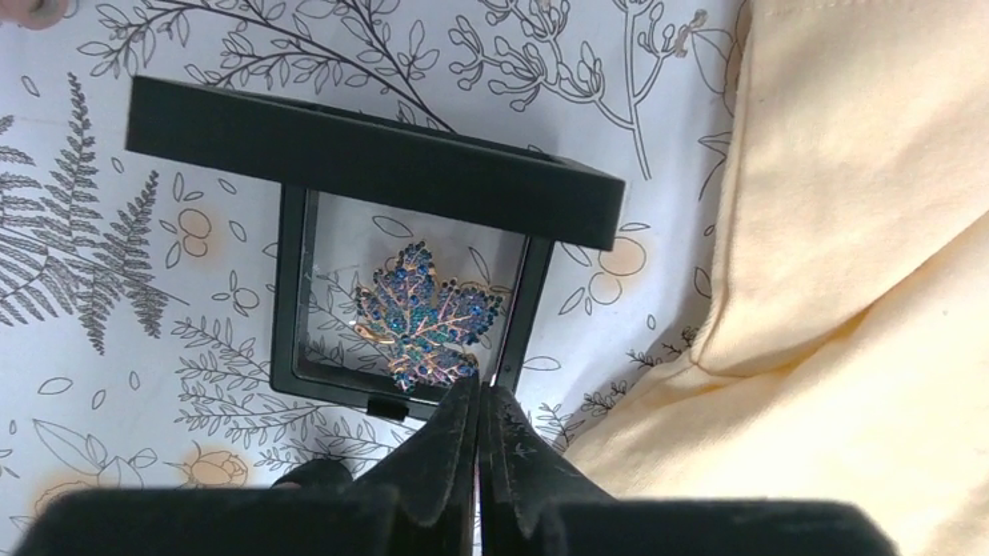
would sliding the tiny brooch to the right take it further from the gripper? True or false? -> false
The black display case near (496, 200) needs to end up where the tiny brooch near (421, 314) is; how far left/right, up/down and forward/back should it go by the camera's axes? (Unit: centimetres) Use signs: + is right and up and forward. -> -1.9, -1.4, +7.4
